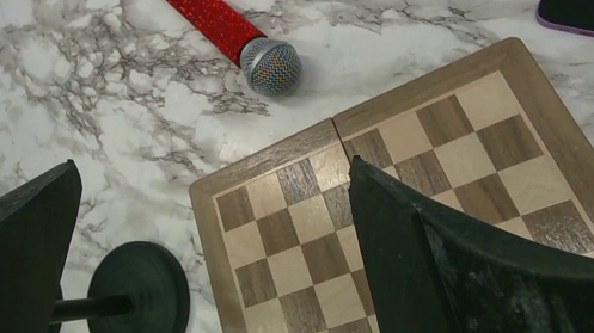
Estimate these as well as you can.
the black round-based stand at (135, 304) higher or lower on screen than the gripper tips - lower
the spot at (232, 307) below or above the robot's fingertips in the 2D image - below
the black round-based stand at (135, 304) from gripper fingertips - 32 cm
